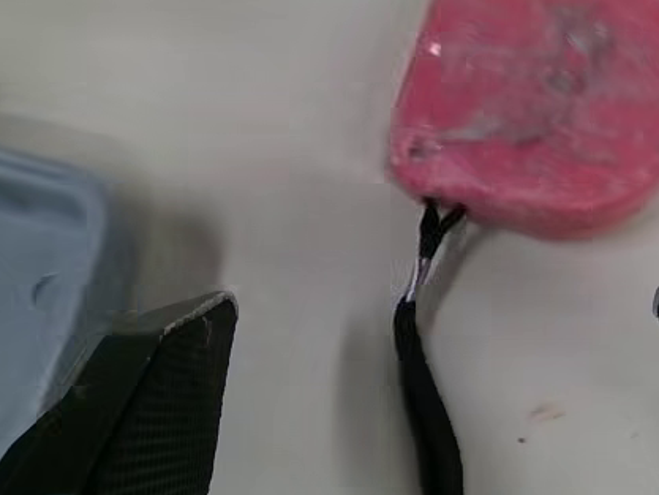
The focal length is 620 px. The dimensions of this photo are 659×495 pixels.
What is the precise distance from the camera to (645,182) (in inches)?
4.49

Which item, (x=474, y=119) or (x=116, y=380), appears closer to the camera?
(x=116, y=380)

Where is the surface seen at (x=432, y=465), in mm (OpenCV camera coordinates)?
(20, 42, 117)

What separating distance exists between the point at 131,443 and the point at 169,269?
0.08 meters

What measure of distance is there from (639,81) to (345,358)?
8.3 cm

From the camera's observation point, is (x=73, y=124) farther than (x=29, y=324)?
Yes

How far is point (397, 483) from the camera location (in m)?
0.12

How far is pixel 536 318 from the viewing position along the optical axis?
12.2 centimetres

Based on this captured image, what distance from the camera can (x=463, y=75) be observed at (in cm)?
13.3

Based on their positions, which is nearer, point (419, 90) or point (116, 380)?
point (116, 380)

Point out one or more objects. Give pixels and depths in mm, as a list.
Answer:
- tape measure [550, 87]: 127 mm

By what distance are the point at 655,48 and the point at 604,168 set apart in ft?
0.10

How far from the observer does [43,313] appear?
0.448 feet

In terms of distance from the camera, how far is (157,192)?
147mm

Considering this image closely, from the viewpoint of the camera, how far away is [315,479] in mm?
120

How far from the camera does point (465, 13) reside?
0.14 meters

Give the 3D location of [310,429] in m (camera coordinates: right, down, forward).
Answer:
(-0.004, 0.036, 0.123)

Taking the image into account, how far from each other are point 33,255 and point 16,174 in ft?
0.06
